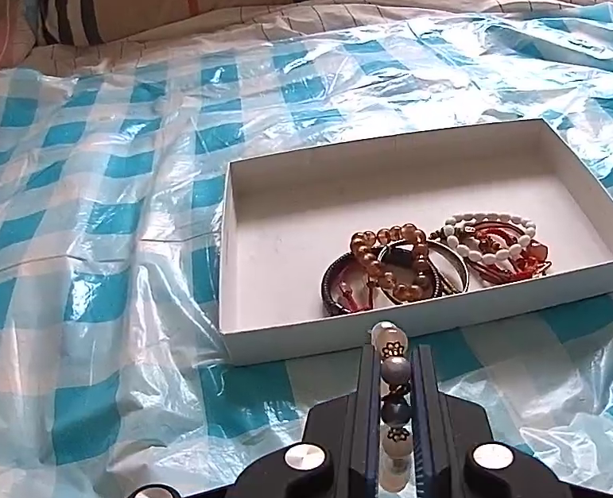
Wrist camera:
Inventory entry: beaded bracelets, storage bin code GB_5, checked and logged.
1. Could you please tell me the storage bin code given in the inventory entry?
GB_5
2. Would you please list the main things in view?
There are several bracelets, a shallow box, a checked covering under clear plastic, and a black gripper holding a beaded bracelet.
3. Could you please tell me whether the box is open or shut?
The box is open, with no lid on it.
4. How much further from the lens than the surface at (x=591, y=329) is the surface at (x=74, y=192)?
0.192 m
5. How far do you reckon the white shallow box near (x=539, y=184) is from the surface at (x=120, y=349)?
0.359 m
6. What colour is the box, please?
White
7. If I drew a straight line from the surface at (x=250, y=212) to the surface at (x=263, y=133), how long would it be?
0.143 m
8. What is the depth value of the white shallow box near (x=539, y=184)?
0.389 m
